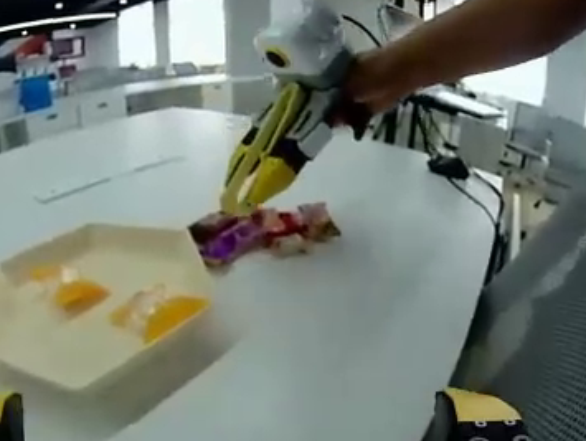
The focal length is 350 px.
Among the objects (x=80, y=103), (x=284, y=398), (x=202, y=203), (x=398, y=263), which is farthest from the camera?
(x=80, y=103)

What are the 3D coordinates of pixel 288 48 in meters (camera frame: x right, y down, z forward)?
(0.001, -0.154, 0.288)

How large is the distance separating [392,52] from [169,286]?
0.319m

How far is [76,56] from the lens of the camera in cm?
415.3

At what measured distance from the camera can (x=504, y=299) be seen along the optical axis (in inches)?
12.65

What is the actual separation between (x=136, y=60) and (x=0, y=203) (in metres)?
6.124

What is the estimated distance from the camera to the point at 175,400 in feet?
0.636

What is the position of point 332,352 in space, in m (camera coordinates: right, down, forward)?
(0.032, 0.097, 0.248)

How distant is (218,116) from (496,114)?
2.920 feet

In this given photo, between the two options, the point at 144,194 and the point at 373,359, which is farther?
the point at 144,194

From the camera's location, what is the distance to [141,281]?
11.63 inches

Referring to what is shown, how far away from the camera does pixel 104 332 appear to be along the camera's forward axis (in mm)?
231

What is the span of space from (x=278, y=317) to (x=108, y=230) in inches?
7.90

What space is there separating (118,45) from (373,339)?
22.603 ft

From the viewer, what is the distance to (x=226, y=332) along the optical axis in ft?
0.843

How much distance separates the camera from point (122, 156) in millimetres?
681

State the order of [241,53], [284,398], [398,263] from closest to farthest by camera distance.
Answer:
1. [284,398]
2. [398,263]
3. [241,53]

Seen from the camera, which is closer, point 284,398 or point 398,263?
point 284,398

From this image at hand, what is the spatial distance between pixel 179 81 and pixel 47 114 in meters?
1.471

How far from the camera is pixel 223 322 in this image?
0.875 feet

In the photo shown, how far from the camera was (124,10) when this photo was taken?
5194 mm

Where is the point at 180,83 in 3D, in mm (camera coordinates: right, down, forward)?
(-1001, -1310, 2989)

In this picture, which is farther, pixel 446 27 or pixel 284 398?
pixel 446 27
